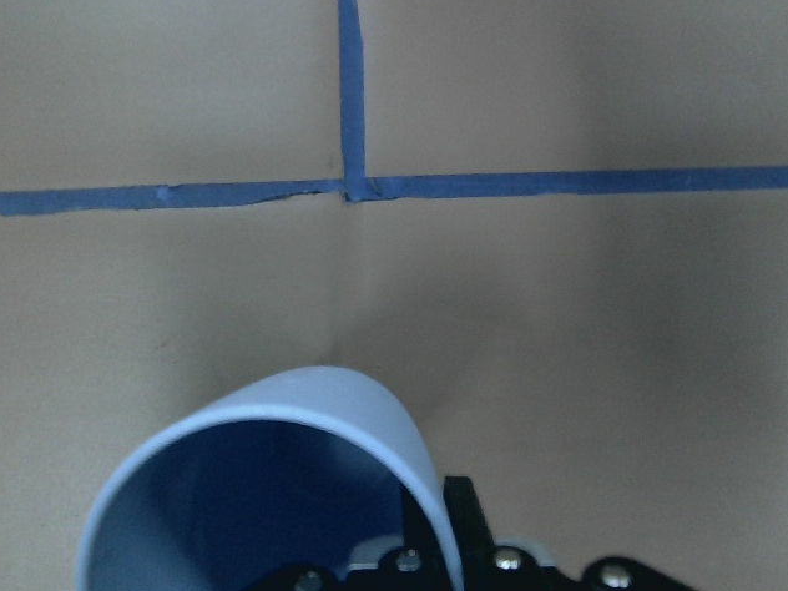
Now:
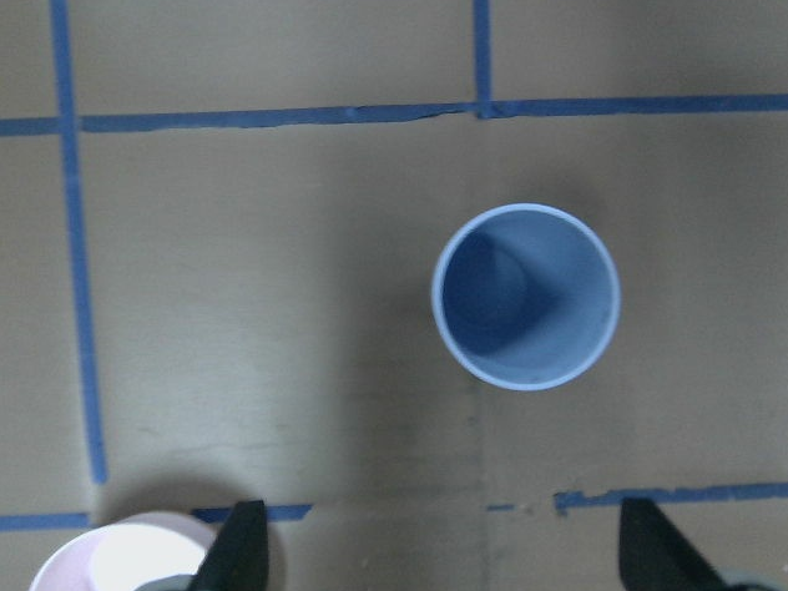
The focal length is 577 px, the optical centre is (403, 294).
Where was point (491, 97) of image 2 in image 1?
[365, 172]
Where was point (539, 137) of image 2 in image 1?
[433, 228]
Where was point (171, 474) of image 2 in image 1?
out of view
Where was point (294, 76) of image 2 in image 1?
[83, 143]
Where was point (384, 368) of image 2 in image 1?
hidden
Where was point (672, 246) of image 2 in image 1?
[627, 379]
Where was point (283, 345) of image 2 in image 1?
[59, 533]
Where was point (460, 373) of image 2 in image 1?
hidden
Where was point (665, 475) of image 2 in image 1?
out of view
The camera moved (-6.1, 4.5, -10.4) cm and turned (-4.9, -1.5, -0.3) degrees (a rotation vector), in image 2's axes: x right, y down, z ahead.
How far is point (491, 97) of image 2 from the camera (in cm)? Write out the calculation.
Same point in image 1: (365, 172)
Lens distortion: small
Without the rotation = (365, 172) rotated by (4.9, 1.5, 0.3) degrees = (380, 119)
Disparity in x = 380 - 491 = -111 px
Pixels from centre = 380 - 403 = -23 px
Depth = (focal length · move right - pixels from centre · move ahead) / disparity = (577 · (-6.1) - (-23) · (-10.4)) / (-111) = (-3519.7 - 239.2) / (-111) = -3758.9 / (-111) = 33.9 cm
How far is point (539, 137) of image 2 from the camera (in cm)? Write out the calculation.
Same point in image 1: (433, 228)
Lens distortion: small
Without the rotation = (433, 228) rotated by (4.9, 1.5, 0.3) degrees = (449, 177)
Disparity in x = 449 - 539 = -90 px
Pixels from centre = 449 - 403 = 46 px
Depth = (focal length · move right - pixels from centre · move ahead) / disparity = (577 · (-6.1) - 46 · (-10.4)) / (-90) = (-3519.7 - (-478.4)) / (-90) = -3041.3 / (-90) = 33.8 cm
